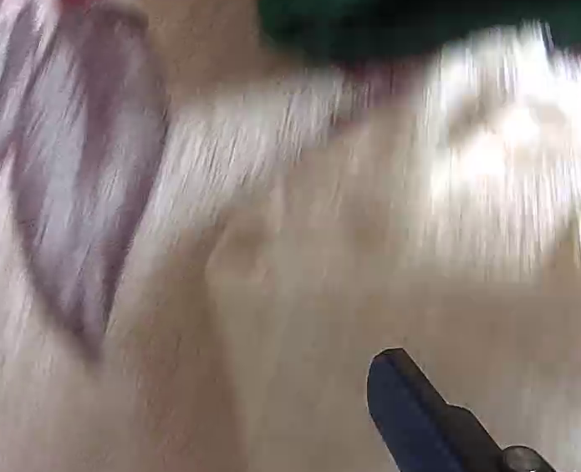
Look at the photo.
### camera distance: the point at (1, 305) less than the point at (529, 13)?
no

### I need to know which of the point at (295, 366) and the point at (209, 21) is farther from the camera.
Between the point at (209, 21) and the point at (295, 366), the one that lies farther from the camera is the point at (209, 21).

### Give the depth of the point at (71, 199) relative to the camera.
Along the camera's viewing axis, the point at (71, 199) is 11.4 inches out.

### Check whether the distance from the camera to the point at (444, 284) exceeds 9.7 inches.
no

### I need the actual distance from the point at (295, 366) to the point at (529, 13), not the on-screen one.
The distance from the point at (295, 366) to the point at (529, 13) is 7.0 inches.

